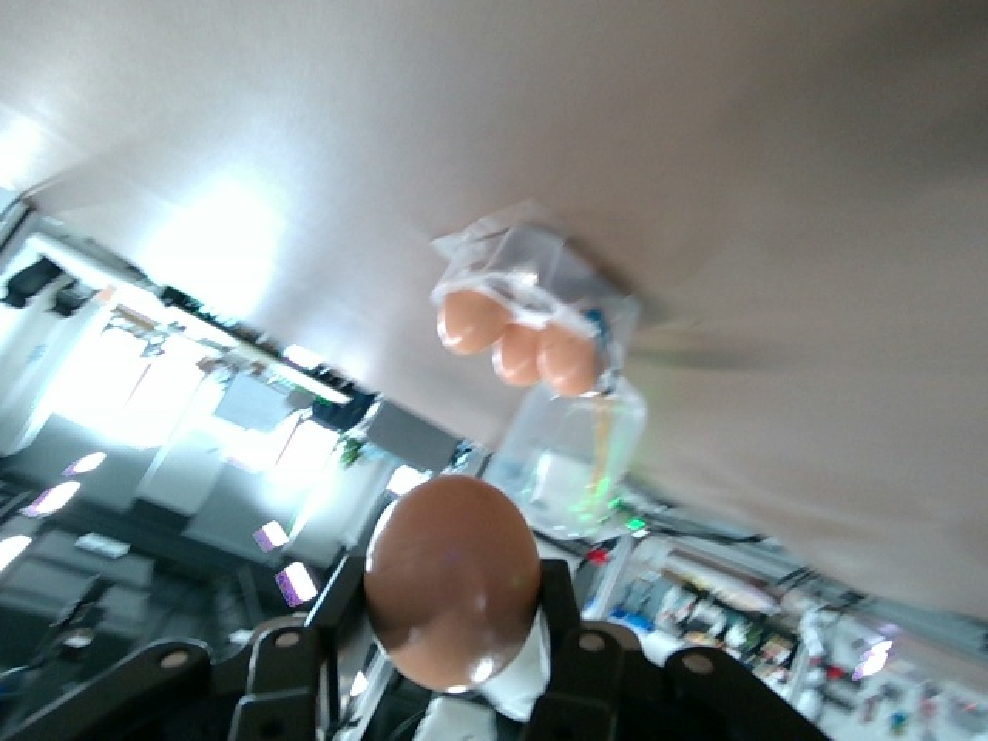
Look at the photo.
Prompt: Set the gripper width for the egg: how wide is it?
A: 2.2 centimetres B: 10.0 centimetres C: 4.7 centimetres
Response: C: 4.7 centimetres

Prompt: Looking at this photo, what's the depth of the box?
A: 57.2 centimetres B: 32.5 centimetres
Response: B: 32.5 centimetres

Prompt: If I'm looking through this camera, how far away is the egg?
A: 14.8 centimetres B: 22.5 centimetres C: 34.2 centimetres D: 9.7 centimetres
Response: A: 14.8 centimetres

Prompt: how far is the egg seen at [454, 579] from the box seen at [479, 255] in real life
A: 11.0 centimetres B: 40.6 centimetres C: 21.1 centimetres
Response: C: 21.1 centimetres

